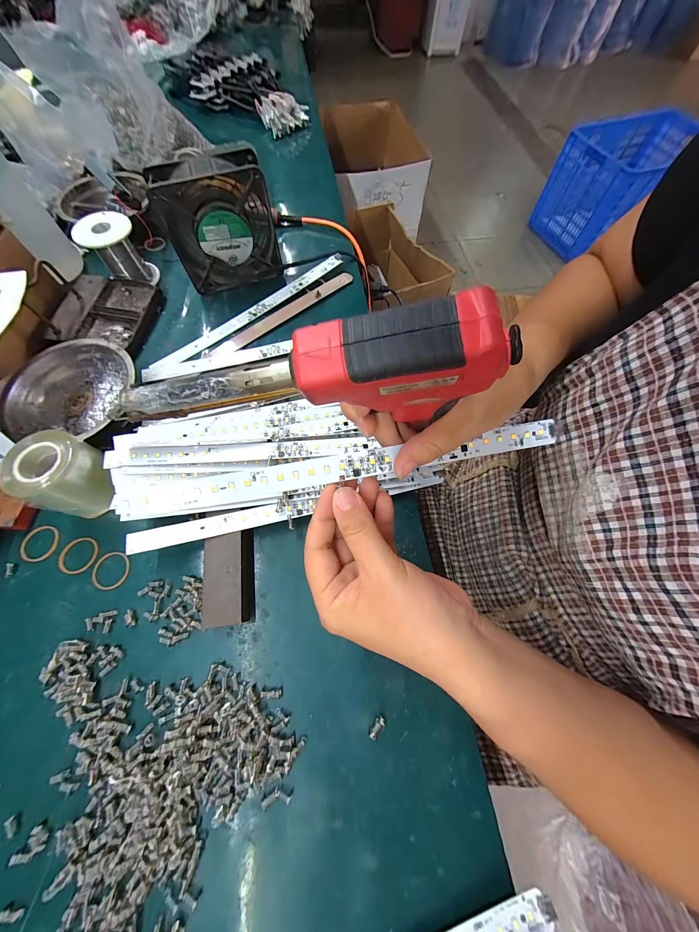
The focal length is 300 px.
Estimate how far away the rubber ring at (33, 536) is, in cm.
27.7
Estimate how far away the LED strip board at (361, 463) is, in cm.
19.4
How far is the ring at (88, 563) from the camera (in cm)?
27.2
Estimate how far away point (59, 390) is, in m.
0.30
